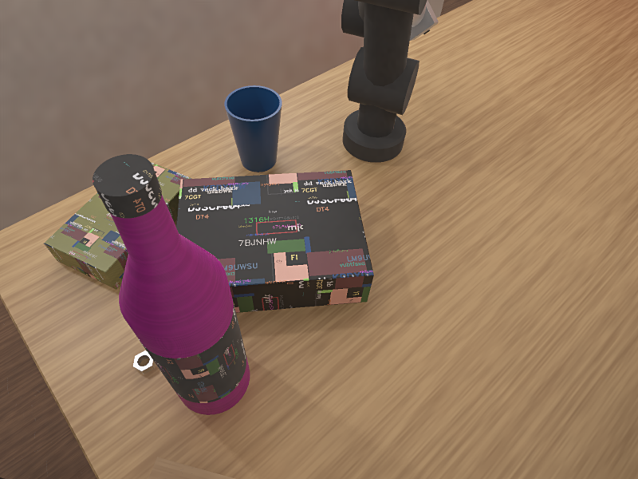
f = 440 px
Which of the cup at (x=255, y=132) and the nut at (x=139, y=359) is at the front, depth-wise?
The nut.

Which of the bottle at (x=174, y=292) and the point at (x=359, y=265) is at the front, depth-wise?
The bottle at (x=174, y=292).

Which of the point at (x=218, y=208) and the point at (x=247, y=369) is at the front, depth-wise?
The point at (x=247, y=369).

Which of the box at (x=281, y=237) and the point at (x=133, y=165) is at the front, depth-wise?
The point at (x=133, y=165).

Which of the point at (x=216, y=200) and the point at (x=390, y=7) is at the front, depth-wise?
The point at (x=390, y=7).

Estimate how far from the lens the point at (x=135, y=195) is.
22.1 centimetres.

